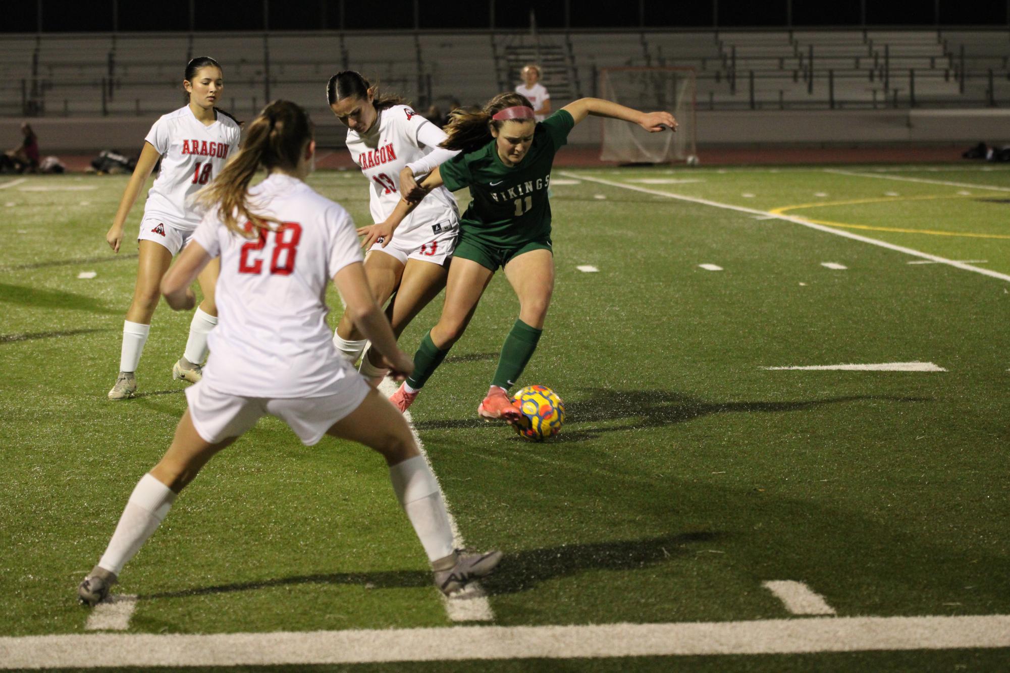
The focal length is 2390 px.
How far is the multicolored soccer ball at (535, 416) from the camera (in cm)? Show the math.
Edge pixels: (538, 385), (538, 440)
Actual size ≈ 27.7 cm
Size in the image = 440 − 385 = 55 px
Depth = focal length × actual size / size in the image = 2390 × 27.7 / 55 = 1203.7 cm
